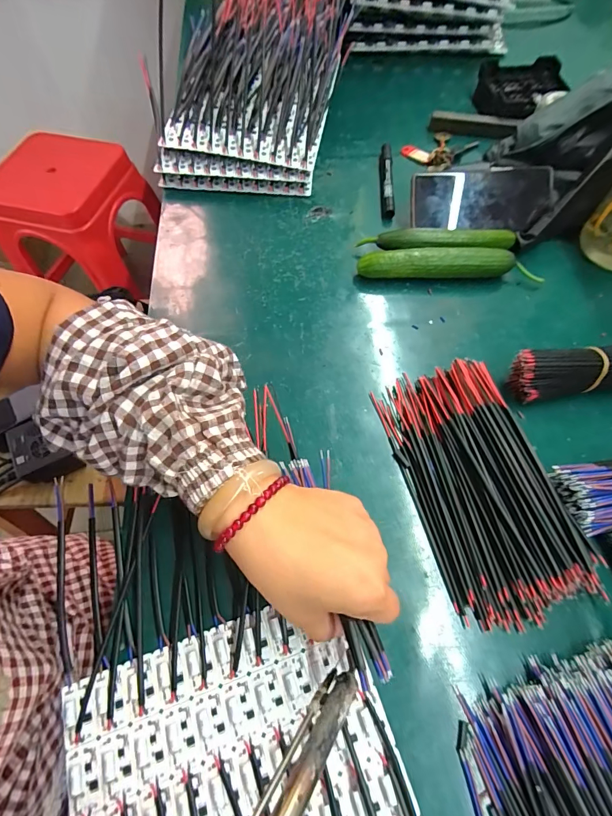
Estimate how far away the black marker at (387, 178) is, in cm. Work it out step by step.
Edge pixels: (384, 144), (388, 222)
Physical size parallel to the image plane ≈ 10.5 cm
Size in the image = √((388 − 384)² + (222 − 144)²) = 78 px
Focal length ≈ 380 px
Distance = focal length × physical size / size in the image = 380 × 10.5 / 78 = 51.2 cm
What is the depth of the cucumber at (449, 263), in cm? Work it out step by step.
Edge pixels: (356, 263), (523, 266)
Physical size parallel to the image plane ≈ 18.8 cm
Size in the image = √((523 − 356)² + (266 − 263)²) = 167 px
Distance = focal length × physical size / size in the image = 380 × 18.8 / 167 = 42.8 cm
